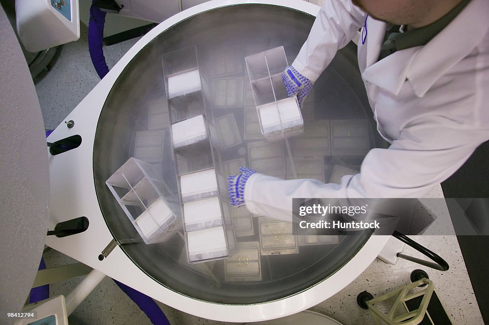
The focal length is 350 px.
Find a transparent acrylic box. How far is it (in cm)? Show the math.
Pixel: (273, 94)
Edges: (261, 52), (285, 136)
Size in the image = √((285 − 261)² + (136 − 52)²) = 87 px
Real size ≈ 25.8 cm
Depth = focal length × real size / size in the image = 350 × 25.8 / 87 = 103.8 cm
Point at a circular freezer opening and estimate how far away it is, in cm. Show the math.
Pixel: (218, 80)
Edges: (225, 6), (230, 302)
Size in the image = √((230 − 225)² + (302 − 6)²) = 296 px
Real size ≈ 94.4 cm
Depth = focal length × real size / size in the image = 350 × 94.4 / 296 = 111.6 cm
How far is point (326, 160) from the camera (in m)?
1.074
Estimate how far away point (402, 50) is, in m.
0.812
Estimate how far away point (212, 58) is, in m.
1.211
